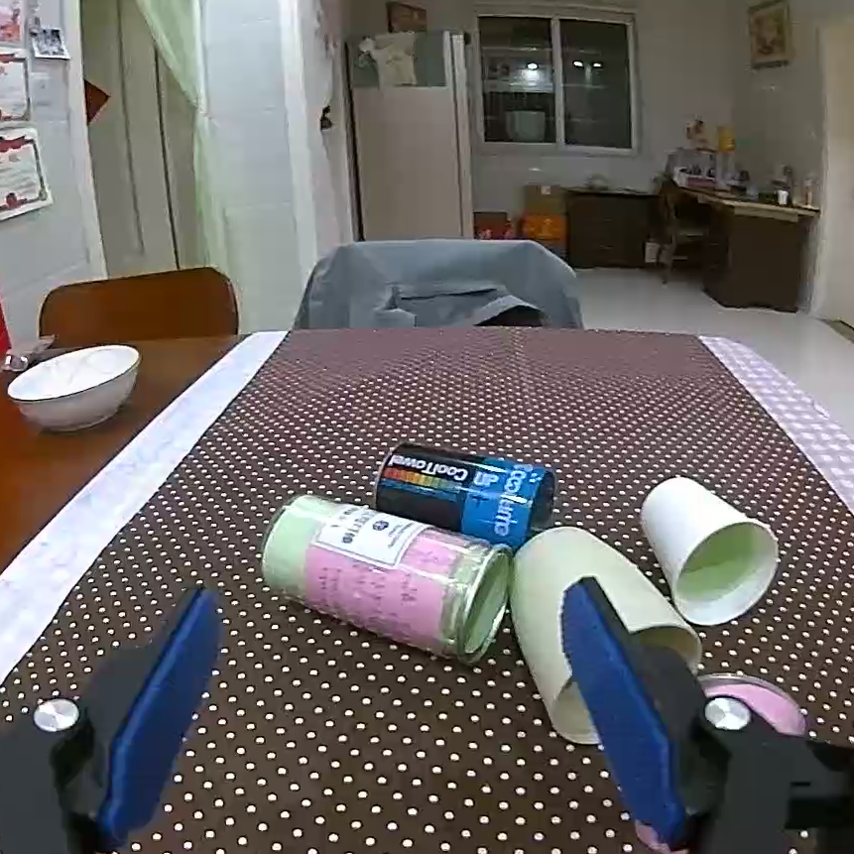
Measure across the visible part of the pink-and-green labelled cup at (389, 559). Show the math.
Physical span ≈ 6.4 cm
Endpoints: (369, 631), (402, 518)
Span in the image = √((402 - 369)² + (631 - 518)²) = 118 px
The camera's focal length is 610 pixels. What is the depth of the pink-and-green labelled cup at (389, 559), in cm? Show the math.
Depth = focal length × physical span / span in the image = 610 × 6.4 / 118 = 33.1 cm
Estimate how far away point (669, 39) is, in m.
3.826
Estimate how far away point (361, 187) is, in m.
3.744
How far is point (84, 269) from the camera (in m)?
1.457
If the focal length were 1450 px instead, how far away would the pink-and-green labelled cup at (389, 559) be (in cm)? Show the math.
Depth = focal length × physical span / span in the image = 1450 × 6.4 / 118 = 78.6 cm
